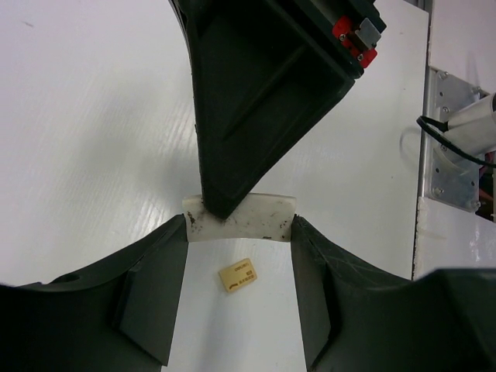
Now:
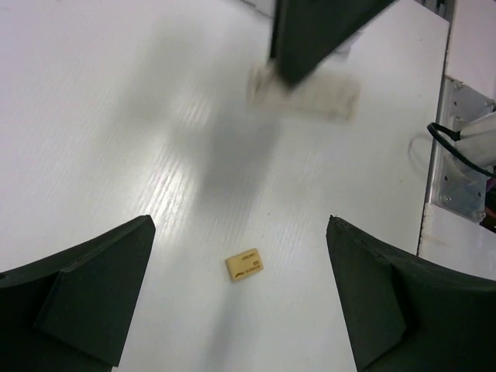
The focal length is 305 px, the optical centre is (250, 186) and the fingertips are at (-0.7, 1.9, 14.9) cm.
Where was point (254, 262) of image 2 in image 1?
[247, 272]
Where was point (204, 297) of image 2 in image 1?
[199, 311]
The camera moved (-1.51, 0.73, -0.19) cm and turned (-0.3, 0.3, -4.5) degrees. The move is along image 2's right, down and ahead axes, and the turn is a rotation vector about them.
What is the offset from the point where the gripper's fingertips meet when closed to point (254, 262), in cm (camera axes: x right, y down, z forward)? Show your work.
Match in image 1: (247, 272)
Lens distortion: small
Without the rotation = (247, 272) rotated by (0.3, -0.3, 4.5) degrees = (239, 270)
Shift in x = 239 - 254 = -15 px
Pixels from centre = 239 - 250 = -11 px
Depth = (focal length × move right - pixels from centre × move ahead) / shift = (305 × (-1.51) - (-11) × (-0.19)) / (-15) = (-460.55 - 2.09) / (-15) = -462.64 / (-15) = 30.8 cm
Right of the camera = (x - centre x) × depth / focal length = (254 - 250) × 30.8 / 305 = 0.4 cm
Down from the camera = (y - centre y) × depth / focal length = (262 - 186) × 30.8 / 305 = 7.7 cm
From the fingertips = (right, down, depth) - fingertips = (0.4, 7.7, 30.8) - (-0.7, 1.9, 14.9) = (1.1, 5.8, 15.9) cm
Between the fingers? no
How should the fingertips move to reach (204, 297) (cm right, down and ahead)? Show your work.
Match in image 1: (199, 311)
Lens distortion: small
Without the rotation = (199, 311) rotated by (0.3, -0.3, 4.5) degrees = (188, 305)
Shift in x = 188 - 204 = -16 px
Pixels from centre = 188 - 250 = -62 px
Depth = (focal length × move right - pixels from centre × move ahead) / shift = (305 × (-1.51) - (-62) × (-0.19)) / (-16) = (-460.55 - 11.78) / (-16) = -472.33 / (-16) = 29.5 cm
Right of the camera ≈ -4.6 cm
Down from the camera ≈ 10.9 cm
From the fingertips = (right, down, depth) - fingertips = (-4.6, 10.9, 29.5) - (-0.7, 1.9, 14.9) = (-3.9, 9.0, 14.6) cm
Between the fingers? no
